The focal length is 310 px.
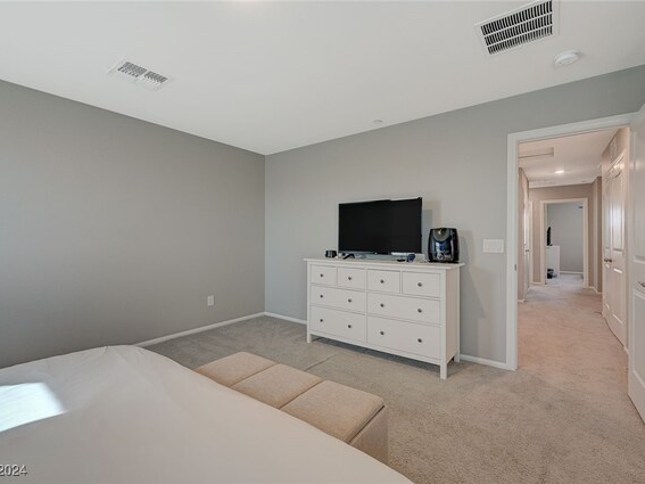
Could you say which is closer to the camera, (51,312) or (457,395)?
(457,395)

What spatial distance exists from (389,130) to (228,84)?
1856 millimetres

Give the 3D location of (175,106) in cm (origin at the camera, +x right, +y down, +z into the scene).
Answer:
(-147, -136, 312)

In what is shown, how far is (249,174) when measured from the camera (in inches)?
184

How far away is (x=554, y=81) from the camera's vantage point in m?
2.57

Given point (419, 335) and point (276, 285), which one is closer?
point (419, 335)

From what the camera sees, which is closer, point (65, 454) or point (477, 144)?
point (65, 454)

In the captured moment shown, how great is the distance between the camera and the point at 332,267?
137 inches

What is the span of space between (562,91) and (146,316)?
4656mm

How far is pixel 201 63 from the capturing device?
2.34 m

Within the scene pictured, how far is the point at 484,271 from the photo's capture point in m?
3.00

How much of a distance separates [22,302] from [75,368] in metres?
1.96

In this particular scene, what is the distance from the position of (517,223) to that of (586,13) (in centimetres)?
160

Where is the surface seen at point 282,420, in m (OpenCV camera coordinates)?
(-0.14, 0.61, 1.06)

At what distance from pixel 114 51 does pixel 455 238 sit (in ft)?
10.4

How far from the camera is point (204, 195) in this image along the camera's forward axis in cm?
410

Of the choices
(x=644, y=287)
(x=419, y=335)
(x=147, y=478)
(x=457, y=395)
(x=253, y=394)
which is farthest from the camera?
(x=419, y=335)

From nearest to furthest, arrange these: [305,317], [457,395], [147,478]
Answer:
[147,478]
[457,395]
[305,317]

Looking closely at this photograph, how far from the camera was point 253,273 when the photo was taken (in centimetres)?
473

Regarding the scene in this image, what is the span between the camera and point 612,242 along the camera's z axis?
405 centimetres

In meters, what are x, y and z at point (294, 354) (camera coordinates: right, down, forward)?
(-0.30, 1.18, 3.25)

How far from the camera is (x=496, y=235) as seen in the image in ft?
9.59

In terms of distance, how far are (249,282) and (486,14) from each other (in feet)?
13.2
